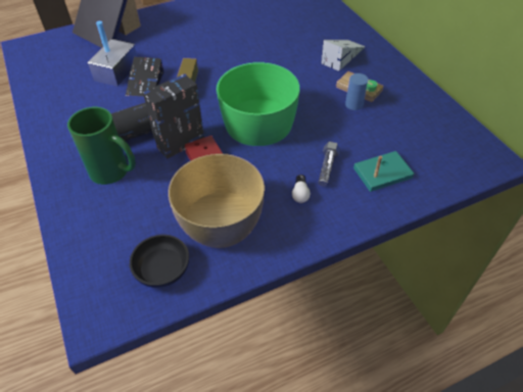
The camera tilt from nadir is 39 deg.
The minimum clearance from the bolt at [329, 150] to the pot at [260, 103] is 2.8in.
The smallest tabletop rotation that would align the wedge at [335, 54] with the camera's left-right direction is 52 deg.
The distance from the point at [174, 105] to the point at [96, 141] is 5.3in.
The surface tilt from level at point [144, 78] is 22 deg.
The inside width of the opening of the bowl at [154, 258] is 3.1in.
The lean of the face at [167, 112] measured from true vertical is 0 deg.
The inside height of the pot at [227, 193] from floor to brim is 2.9in.
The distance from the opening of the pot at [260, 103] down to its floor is 3.0in.
